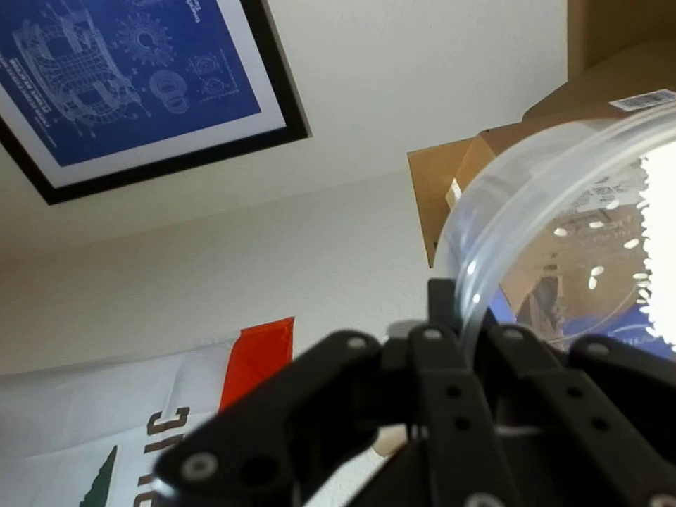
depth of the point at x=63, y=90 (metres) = 1.276
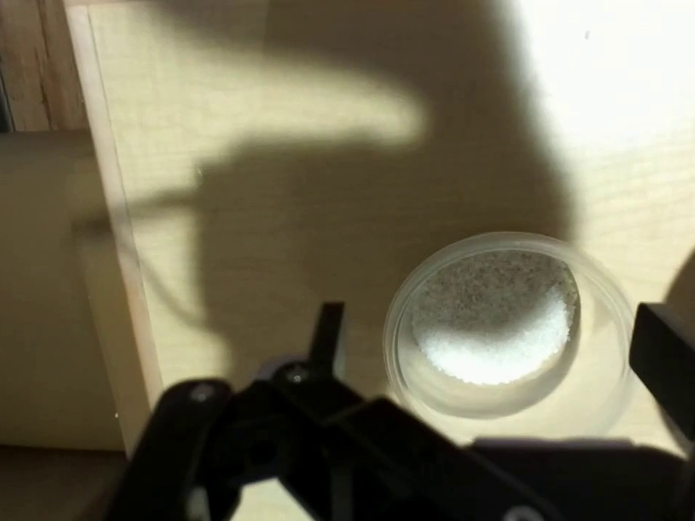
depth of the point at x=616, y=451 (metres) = 0.091
